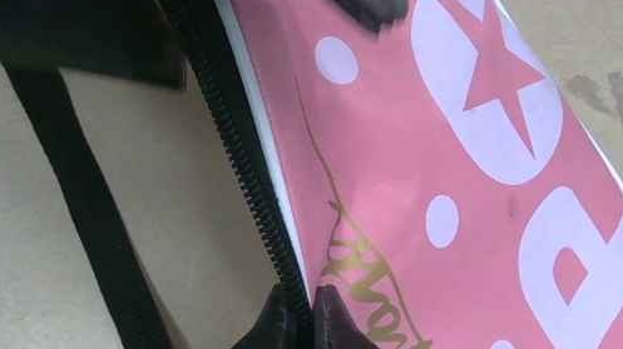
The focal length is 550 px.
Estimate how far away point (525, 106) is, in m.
0.23
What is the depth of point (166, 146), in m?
0.23
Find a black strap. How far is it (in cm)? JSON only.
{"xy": [41, 89], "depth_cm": 21.9}
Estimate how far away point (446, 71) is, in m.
0.20
